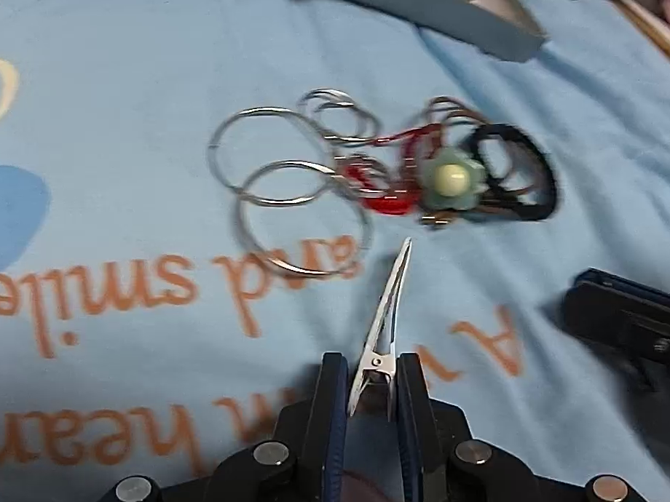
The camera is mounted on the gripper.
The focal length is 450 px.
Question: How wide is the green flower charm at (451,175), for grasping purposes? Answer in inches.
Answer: 1.0

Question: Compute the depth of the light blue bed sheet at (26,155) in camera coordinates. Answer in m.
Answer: 0.108

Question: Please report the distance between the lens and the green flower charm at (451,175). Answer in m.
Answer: 0.159

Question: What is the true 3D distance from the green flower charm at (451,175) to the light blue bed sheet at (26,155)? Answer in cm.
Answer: 14.6

